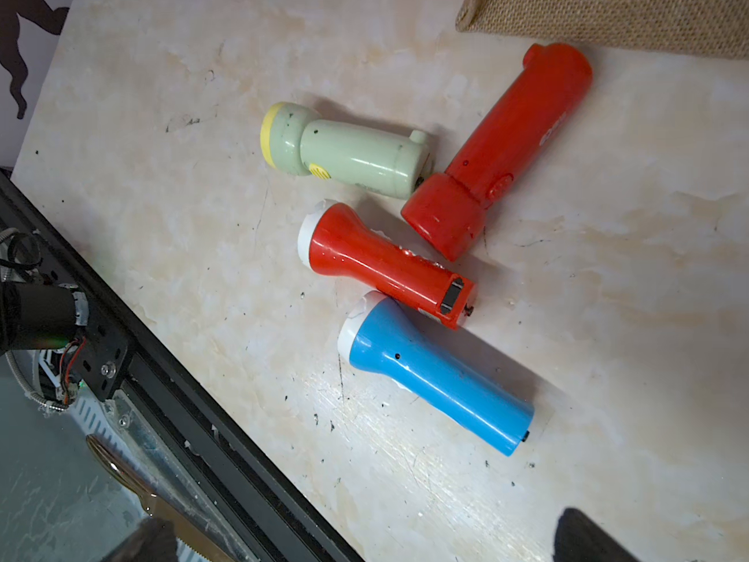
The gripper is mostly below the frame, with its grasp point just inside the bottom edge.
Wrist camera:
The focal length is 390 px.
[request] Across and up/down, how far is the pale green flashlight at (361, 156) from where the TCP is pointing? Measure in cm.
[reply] 0.4 left, 6.1 up
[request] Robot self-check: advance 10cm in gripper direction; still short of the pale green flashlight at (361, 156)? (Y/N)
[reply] Y
